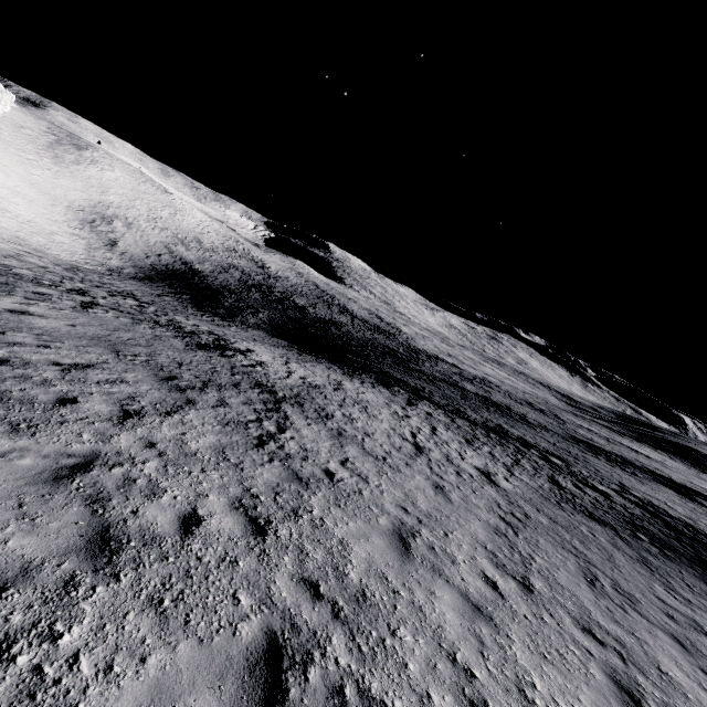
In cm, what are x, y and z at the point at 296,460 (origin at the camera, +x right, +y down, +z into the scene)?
(-143, 268, 888)

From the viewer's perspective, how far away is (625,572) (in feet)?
34.4

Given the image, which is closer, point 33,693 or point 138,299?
point 33,693

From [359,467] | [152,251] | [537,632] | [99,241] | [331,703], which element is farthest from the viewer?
[152,251]

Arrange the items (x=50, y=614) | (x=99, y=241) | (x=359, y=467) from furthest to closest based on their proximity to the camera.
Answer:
(x=99, y=241) → (x=359, y=467) → (x=50, y=614)

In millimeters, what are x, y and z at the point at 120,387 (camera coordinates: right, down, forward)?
(-5859, 849, 8906)

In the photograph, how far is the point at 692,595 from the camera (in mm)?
10672

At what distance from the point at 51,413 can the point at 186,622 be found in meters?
4.95

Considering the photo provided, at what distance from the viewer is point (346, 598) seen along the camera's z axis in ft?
16.4

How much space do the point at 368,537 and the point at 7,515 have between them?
5.31 metres

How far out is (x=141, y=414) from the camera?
25.8 feet

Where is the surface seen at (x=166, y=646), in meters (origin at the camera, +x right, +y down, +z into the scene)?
(-1.81, 2.83, 3.42)

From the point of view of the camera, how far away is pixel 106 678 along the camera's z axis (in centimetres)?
298

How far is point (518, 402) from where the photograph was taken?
172 ft

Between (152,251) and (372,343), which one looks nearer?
(372,343)

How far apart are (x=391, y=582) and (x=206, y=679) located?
128 inches

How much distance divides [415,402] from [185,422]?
832 inches

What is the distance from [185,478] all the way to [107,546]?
6.43 feet

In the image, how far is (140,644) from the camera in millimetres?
3344

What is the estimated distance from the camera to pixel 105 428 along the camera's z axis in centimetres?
671

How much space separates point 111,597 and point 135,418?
4.63 m

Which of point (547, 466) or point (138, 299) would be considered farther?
point (138, 299)

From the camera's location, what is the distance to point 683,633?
326 inches
